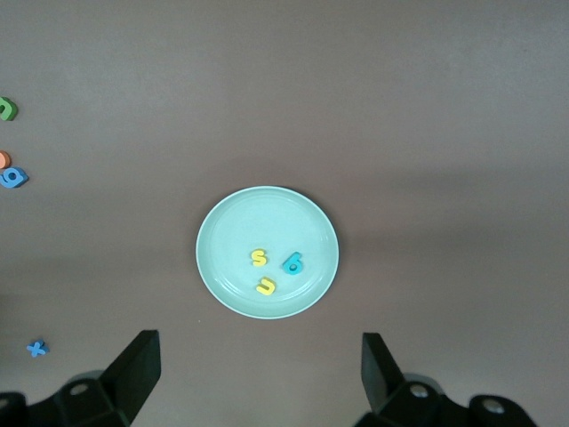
I'd like to know the distance between the point at (280, 18) and the point at (540, 408). (Unit: centimetres)
Approximately 72.4 centimeters.
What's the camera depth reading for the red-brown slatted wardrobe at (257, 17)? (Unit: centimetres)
I'd need a view that shows the red-brown slatted wardrobe, and this one doesn't.
